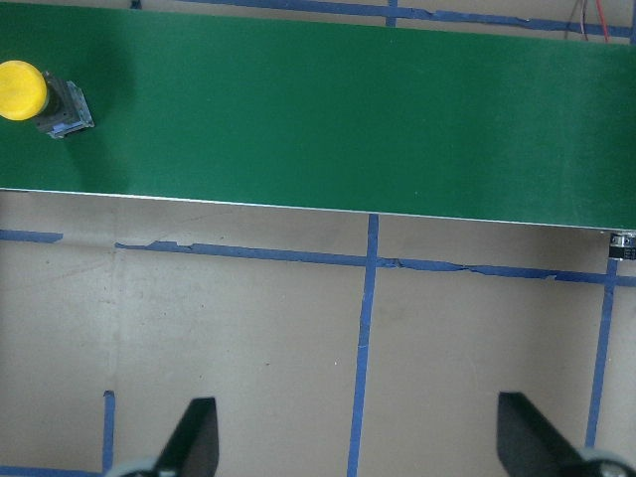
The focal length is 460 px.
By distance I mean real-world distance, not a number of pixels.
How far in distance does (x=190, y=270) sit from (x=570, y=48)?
0.386 m

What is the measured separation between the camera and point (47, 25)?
37.2 cm

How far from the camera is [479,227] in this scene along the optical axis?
0.450 m

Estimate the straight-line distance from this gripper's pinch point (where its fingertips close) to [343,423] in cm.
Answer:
33.1

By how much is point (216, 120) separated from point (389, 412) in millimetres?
324

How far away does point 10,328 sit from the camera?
45.6cm

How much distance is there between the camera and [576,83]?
373 millimetres

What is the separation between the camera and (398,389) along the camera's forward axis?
462 millimetres

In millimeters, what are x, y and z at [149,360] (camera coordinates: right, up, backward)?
(-169, -121, -459)

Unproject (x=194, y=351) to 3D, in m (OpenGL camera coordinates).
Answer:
(-0.125, -0.112, -0.459)

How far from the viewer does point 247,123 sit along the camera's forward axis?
0.377 meters

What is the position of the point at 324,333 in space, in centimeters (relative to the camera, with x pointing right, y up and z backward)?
(0.4, -9.4, -45.8)

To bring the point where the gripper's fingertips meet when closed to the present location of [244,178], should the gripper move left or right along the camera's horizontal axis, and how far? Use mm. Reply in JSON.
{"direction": "left", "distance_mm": 73}

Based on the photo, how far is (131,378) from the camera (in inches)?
18.12

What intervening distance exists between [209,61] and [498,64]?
234 mm

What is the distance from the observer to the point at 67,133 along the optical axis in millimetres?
370

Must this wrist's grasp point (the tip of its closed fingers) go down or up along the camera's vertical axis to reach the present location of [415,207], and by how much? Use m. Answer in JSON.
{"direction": "up", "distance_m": 0.083}

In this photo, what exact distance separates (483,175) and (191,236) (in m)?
0.273

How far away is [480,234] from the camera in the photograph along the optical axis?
450mm

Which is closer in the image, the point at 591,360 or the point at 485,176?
the point at 485,176

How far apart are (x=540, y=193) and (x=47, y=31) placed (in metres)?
0.422

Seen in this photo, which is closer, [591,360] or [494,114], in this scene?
[494,114]

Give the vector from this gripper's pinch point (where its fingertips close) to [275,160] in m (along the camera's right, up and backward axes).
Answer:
(-0.048, 0.121, -0.217)

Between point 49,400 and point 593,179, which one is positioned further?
point 49,400

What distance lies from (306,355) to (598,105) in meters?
0.339
